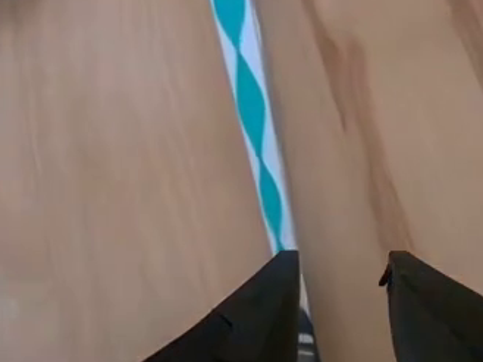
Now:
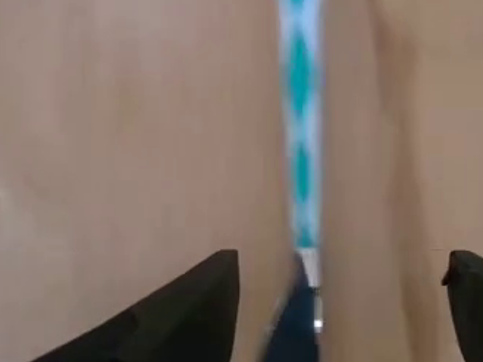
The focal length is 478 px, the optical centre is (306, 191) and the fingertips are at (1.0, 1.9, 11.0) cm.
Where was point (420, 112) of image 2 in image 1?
[380, 113]
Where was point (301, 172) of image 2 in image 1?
[268, 198]
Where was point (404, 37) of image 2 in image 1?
[349, 44]
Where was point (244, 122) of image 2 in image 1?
[207, 164]
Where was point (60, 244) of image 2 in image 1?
[51, 319]
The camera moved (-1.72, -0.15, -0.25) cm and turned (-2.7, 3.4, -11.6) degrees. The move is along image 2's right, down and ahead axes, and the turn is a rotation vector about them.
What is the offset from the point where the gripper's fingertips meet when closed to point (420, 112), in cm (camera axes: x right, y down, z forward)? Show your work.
In image 1: (380, 113)
Lens distortion: small
Corrected for the turn = (380, 113) rotated by (2.7, -3.4, 11.6) degrees = (368, 104)
Parallax in x = 368 − 420 = -52 px
Pixels from centre = 368 − 306 = 62 px
Depth = (focal length × move right − pixels from centre × move ahead) ÷ parallax = (478 × (-1.72) − 62 × (-0.25)) ÷ (-52) = (-822.16 − (-15.5)) ÷ (-52) = -806.66 ÷ (-52) = 15.5 cm
Right of the camera = (x − centre x) × depth ÷ focal length = (420 − 306) × 15.5 ÷ 478 = 3.7 cm
Down from the camera = (y − centre y) × depth ÷ focal length = (112 − 191) × 15.5 ÷ 478 = -2.6 cm
From the fingertips = (right, down, depth) − fingertips = (3.7, -2.6, 15.5) − (1.0, 1.9, 11.0) = (2.7, -4.5, 4.5) cm
Between the fingers? no
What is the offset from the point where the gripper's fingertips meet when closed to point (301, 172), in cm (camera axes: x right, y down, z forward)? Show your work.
In image 1: (268, 198)
Lens distortion: small
Corrected for the turn = (268, 198) rotated by (2.7, -3.4, 11.6) degrees = (241, 165)
Parallax in x = 241 − 301 = -60 px
Pixels from centre = 241 − 306 = -65 px
Depth = (focal length × move right − pixels from centre × move ahead) ÷ parallax = (478 × (-1.72) − (-65) × (-0.25)) ÷ (-60) = (-822.16 − 16.25) ÷ (-60) = -838.41 ÷ (-60) = 14.0 cm
Right of the camera = (x − centre x) × depth ÷ focal length = (301 − 306) × 14.0 ÷ 478 = -0.1 cm
Down from the camera = (y − centre y) × depth ÷ focal length = (172 − 191) × 14.0 ÷ 478 = -0.6 cm
From the fingertips = (right, down, depth) − fingertips = (-0.1, -0.6, 14.0) − (1.0, 1.9, 11.0) = (-1.1, -2.5, 3.0) cm
Between the fingers? no
